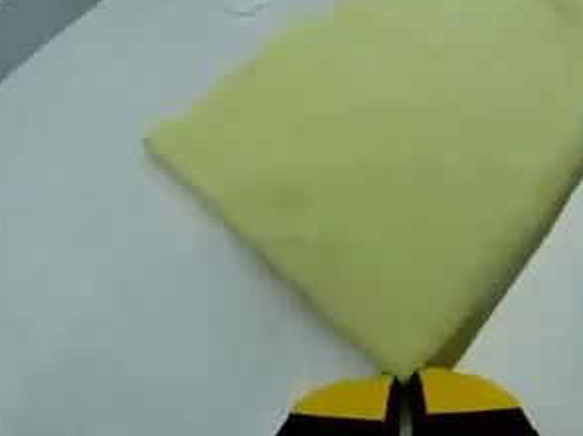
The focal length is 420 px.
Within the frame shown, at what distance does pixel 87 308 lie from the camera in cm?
20.0

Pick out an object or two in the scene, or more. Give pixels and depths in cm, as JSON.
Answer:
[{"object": "yellow cloth", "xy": [412, 127], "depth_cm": 18.5}]

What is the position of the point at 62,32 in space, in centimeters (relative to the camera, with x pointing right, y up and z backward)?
(-51.7, 36.9, -74.1)

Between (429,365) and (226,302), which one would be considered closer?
(429,365)

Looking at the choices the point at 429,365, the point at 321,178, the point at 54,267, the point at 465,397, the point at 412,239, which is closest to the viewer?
the point at 465,397

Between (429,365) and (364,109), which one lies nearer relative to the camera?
(429,365)

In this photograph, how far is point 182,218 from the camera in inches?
8.36

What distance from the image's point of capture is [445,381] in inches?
3.74

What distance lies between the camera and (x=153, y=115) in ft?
0.976

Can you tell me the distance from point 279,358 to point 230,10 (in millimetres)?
359

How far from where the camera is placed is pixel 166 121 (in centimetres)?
27.4

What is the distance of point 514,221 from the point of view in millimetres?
140

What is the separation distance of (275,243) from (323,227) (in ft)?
0.068

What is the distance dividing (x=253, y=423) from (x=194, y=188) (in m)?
0.128

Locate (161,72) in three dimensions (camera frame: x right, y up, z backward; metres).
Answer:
(-0.121, 0.124, -0.346)

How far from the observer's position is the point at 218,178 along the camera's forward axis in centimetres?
21.1

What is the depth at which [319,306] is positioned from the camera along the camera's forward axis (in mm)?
150

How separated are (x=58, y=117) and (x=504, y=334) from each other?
0.440 meters
